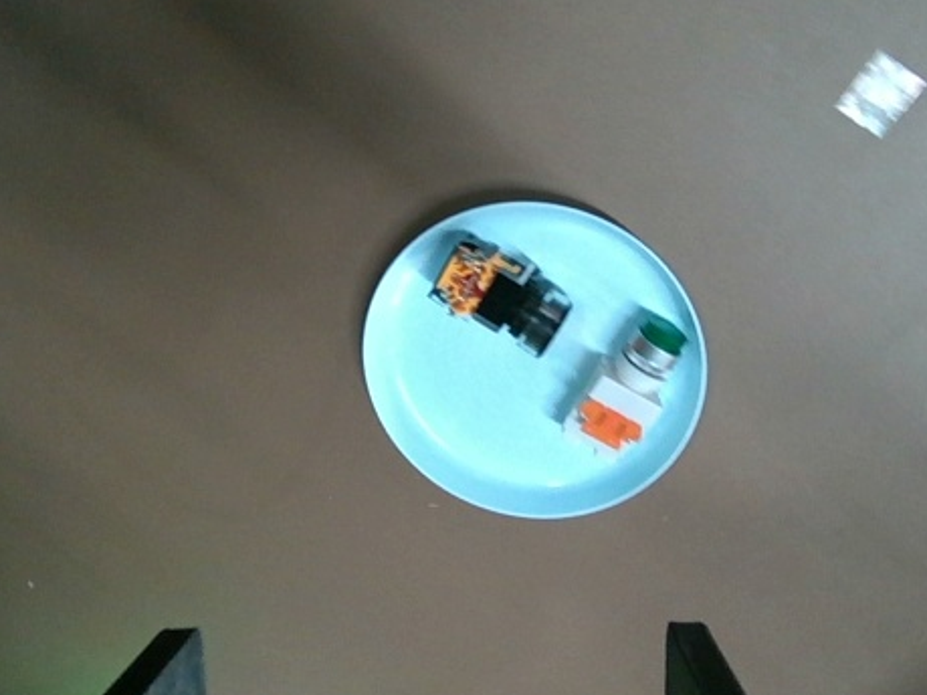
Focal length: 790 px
**From the hand camera, give the light blue plate at column 467, row 403's vertical offset from the gripper centerline. Answer in millimetres. No need to be exact. Number only. Count down as positive.**
-5

**How far must the end effector move forward until its tips are level with the light blue plate at column 467, row 403, in millimetres? No need to be exact. Number only.**
285

